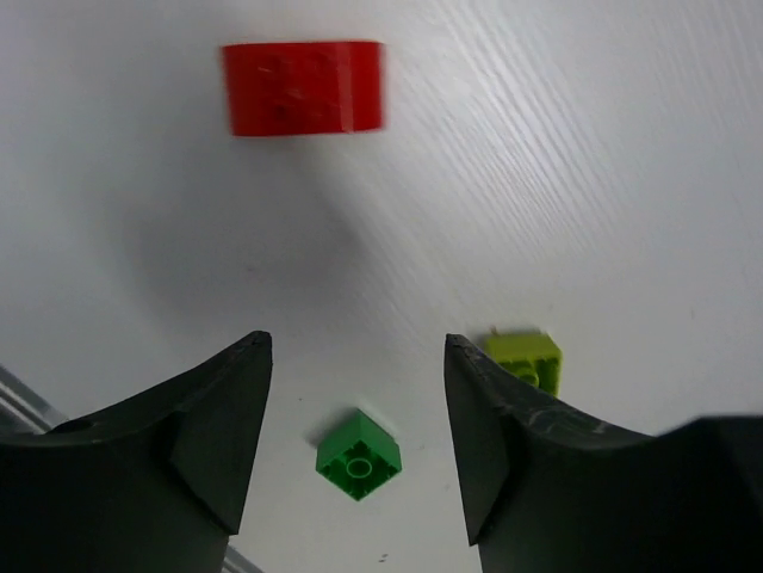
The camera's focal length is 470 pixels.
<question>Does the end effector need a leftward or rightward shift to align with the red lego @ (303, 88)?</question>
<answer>Hmm, left.</answer>
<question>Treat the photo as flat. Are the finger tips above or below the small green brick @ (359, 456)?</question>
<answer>The finger tips appear above the small green brick @ (359, 456) in the photo.</answer>
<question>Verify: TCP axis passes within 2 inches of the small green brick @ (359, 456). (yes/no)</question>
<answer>No</answer>
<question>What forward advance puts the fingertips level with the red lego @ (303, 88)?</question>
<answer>Around 0.082 metres forward.</answer>
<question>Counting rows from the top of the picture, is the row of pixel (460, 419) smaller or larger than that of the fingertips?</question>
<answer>The row number is larger for pixel (460, 419).</answer>
